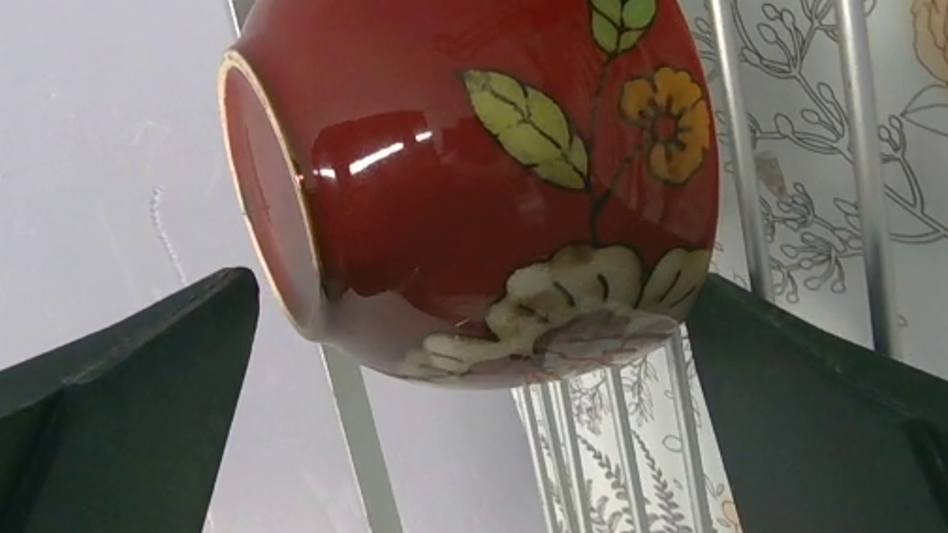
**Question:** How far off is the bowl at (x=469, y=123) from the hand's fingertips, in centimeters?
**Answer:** around 5.5cm

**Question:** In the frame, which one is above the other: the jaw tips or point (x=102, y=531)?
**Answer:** the jaw tips

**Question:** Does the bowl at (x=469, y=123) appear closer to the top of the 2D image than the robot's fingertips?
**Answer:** yes

